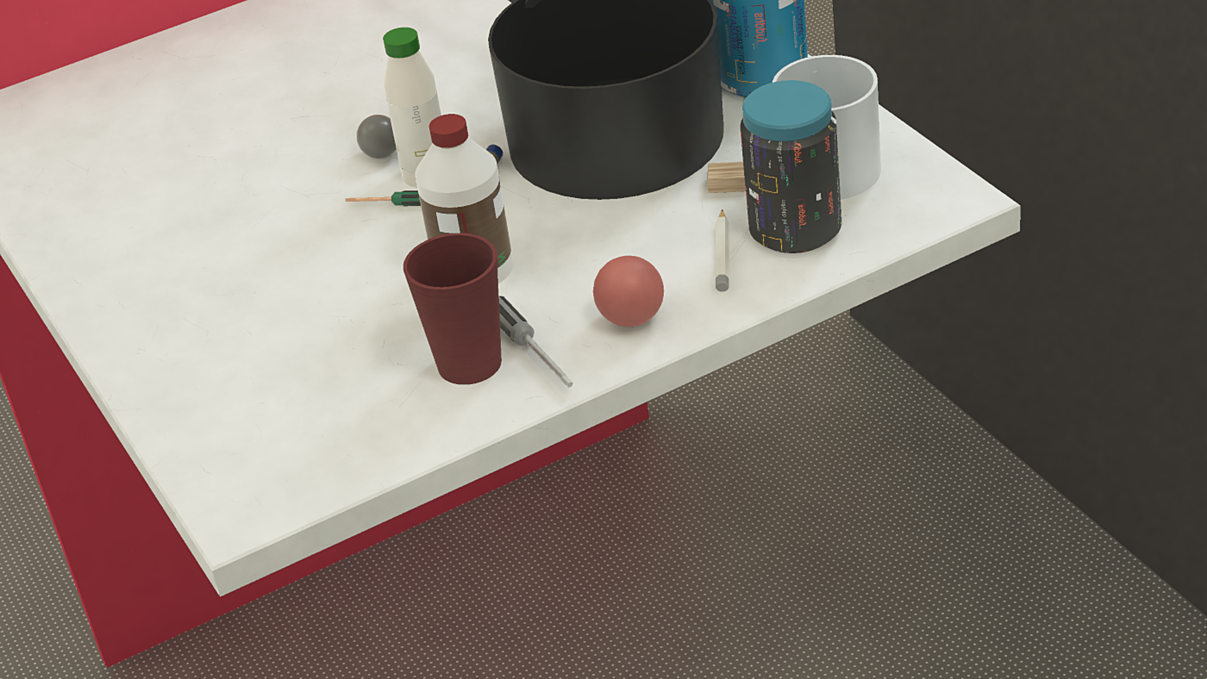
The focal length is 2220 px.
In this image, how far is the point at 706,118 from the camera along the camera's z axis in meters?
1.922

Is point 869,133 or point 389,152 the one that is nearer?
point 869,133

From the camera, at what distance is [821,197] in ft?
5.888

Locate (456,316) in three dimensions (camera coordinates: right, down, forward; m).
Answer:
(-0.112, -0.017, 1.689)

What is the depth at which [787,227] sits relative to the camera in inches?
71.11

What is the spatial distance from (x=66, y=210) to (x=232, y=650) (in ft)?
2.603

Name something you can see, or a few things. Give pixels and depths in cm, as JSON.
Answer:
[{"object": "pencil", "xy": [722, 252], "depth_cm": 182.3}]

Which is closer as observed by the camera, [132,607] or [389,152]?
[389,152]

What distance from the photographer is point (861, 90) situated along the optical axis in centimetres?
189.4

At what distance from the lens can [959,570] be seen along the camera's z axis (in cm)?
259.8

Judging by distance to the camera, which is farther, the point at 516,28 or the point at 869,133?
the point at 516,28

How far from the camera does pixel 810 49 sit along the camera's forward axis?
3.551 metres

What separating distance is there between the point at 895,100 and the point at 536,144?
33.98 inches

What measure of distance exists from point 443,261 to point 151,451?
270mm

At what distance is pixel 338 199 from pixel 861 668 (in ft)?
2.932

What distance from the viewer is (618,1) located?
201.8 cm

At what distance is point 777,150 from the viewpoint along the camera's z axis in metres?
1.761

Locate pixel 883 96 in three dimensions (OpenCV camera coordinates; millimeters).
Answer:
(339, -294, 2686)
